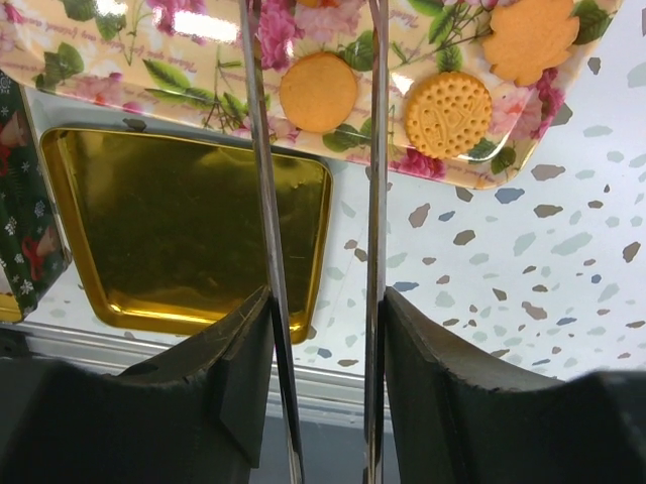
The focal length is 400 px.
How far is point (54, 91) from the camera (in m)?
0.208
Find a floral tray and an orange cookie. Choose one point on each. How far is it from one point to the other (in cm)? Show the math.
Floral tray: pixel (163, 59), depth ≈ 21.0 cm
Orange cookie: pixel (319, 88), depth ≈ 21.2 cm
Difference in the image plane ≈ 8.5 cm
Depth difference = 21.2 − 21.0 = 0.2 cm
Straight-line distance = √(difference in the image plane² + depth difference²) = √(8.5² + 0.2²) = 8.5 cm
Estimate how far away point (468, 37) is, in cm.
20.1
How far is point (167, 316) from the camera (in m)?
0.335
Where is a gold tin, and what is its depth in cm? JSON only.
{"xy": [159, 211], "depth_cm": 27.2}
